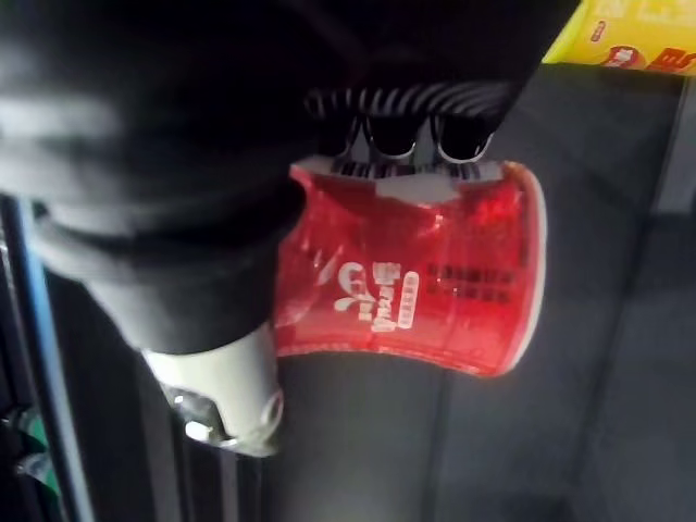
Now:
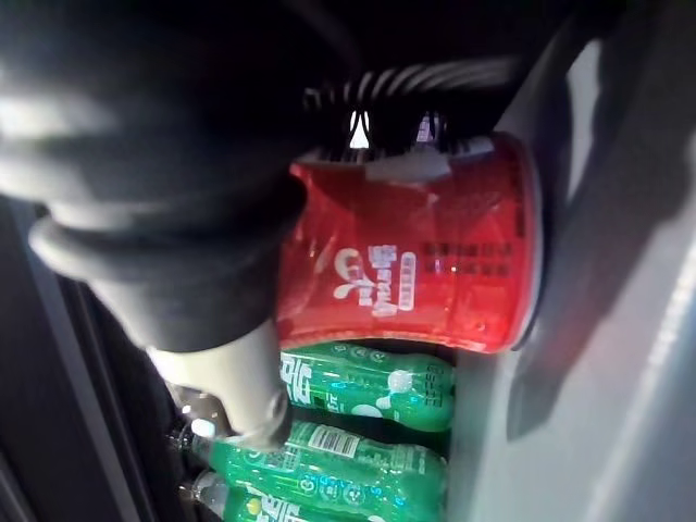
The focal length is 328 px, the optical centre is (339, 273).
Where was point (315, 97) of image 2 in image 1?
on the gripper
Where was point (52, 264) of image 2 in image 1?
on the gripper
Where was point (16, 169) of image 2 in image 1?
on the gripper
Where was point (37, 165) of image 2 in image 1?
on the gripper
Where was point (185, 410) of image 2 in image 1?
on the gripper
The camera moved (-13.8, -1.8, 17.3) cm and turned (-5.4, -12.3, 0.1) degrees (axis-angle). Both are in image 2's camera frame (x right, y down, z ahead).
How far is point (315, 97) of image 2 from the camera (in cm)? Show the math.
In image 1: it moves with the camera, so can't triangulate
Depth by eye ≈ 7.5 cm
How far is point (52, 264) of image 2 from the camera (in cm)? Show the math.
In image 1: it moves with the camera, so can't triangulate
Depth by eye ≈ 5.3 cm
